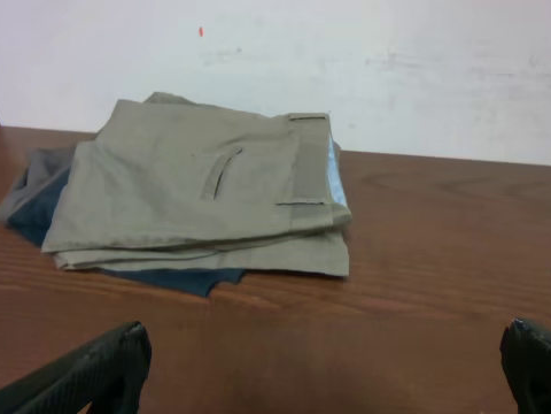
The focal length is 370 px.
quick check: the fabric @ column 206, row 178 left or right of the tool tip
From what I can see, left.
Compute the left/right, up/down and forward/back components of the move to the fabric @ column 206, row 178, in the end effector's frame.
Move 116 millimeters left, 61 millimeters down and 263 millimeters forward.
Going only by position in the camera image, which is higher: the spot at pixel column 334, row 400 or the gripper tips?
In the camera image, the gripper tips appear higher than the spot at pixel column 334, row 400.
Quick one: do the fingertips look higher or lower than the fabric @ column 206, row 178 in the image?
In the image, the fingertips appear lower than the fabric @ column 206, row 178.
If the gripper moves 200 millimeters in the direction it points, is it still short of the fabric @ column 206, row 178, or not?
Yes.
